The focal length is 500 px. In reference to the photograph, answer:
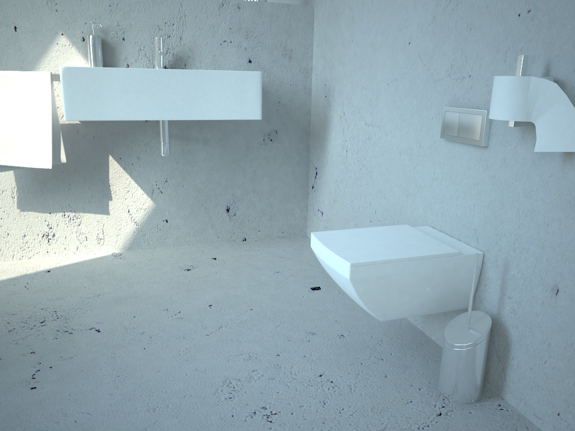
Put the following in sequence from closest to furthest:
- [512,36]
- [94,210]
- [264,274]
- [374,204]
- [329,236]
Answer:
[512,36] → [329,236] → [374,204] → [264,274] → [94,210]

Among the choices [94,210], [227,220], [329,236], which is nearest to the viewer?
[329,236]

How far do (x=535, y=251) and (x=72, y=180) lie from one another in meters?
2.00

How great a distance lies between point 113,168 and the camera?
7.92 feet

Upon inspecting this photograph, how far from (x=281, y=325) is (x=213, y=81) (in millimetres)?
1033

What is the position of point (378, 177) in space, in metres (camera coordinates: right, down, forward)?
(0.37, -0.16, 2.02)

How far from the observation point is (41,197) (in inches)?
92.3

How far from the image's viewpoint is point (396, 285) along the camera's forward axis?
1390mm

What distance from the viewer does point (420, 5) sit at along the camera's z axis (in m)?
1.67

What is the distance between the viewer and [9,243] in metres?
2.35

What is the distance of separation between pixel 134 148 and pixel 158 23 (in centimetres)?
59

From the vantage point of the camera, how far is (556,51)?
1.17 metres

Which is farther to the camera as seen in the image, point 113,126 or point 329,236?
point 113,126

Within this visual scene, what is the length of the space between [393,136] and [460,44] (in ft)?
1.52

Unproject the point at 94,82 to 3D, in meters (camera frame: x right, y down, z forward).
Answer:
(-0.75, -0.52, 1.93)

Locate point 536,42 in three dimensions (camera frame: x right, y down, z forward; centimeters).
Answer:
(61, -43, 123)

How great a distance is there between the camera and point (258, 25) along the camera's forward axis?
246 centimetres

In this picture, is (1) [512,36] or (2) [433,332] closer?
(1) [512,36]

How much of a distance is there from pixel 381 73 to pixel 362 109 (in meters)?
0.20

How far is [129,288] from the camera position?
2099mm

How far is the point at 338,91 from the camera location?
2321mm

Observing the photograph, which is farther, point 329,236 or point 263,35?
point 263,35

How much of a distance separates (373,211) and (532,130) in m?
0.88
